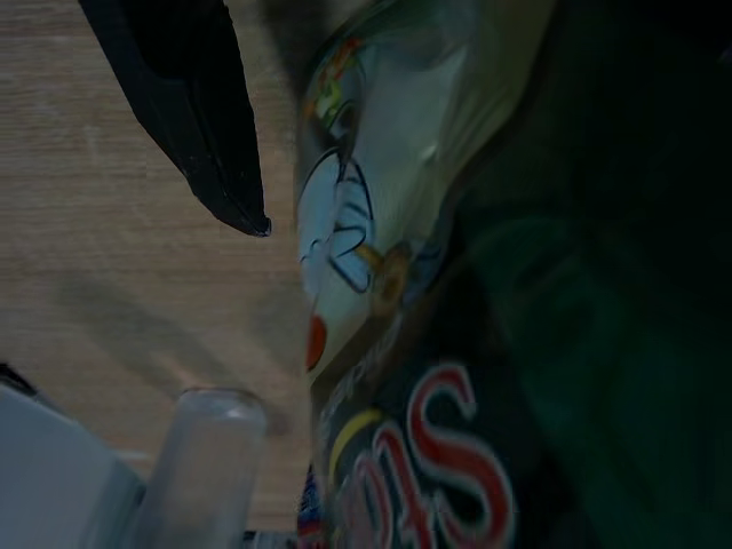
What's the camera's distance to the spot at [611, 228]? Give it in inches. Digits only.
2.7
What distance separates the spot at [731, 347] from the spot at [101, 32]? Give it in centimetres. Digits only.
9.4
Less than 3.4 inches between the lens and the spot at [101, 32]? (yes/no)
yes
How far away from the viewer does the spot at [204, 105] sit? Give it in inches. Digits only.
2.8
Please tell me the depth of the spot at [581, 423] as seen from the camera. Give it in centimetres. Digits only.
6.0
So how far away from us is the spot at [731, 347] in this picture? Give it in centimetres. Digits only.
5.9
